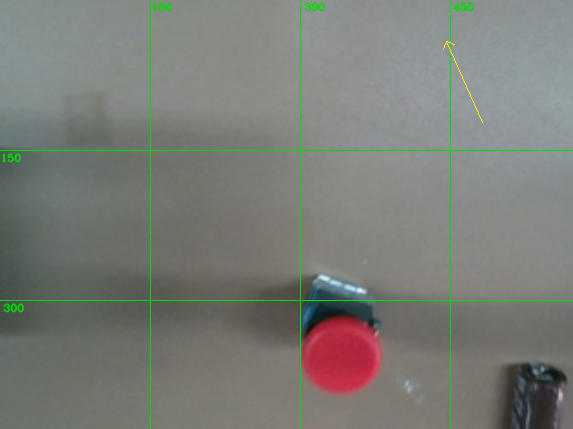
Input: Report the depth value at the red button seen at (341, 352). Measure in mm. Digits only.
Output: 254
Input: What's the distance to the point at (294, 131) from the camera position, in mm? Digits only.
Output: 312
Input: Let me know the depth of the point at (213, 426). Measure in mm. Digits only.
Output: 349
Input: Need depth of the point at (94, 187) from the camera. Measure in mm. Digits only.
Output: 323
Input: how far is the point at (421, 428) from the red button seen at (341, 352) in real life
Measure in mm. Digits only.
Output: 131
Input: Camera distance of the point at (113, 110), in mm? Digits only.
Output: 314
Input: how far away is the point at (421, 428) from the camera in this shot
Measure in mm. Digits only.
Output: 344
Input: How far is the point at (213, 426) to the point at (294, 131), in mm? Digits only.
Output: 191
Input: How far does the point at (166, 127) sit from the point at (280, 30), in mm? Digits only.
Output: 81
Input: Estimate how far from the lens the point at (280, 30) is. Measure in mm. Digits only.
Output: 302
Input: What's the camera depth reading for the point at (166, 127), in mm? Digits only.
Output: 314
